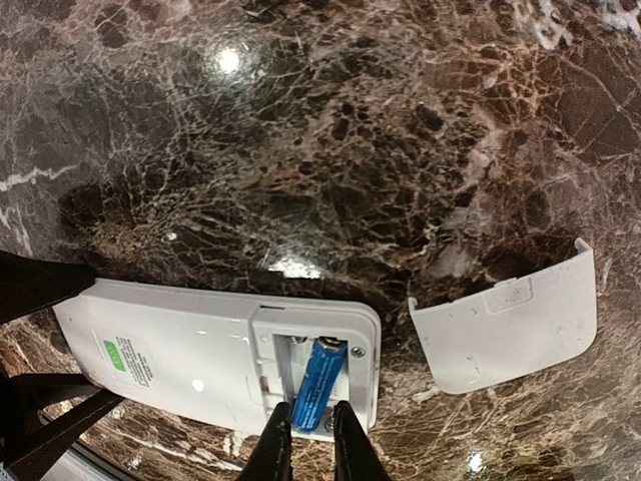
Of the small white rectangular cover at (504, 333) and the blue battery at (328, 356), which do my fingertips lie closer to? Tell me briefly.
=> Looks like the blue battery.
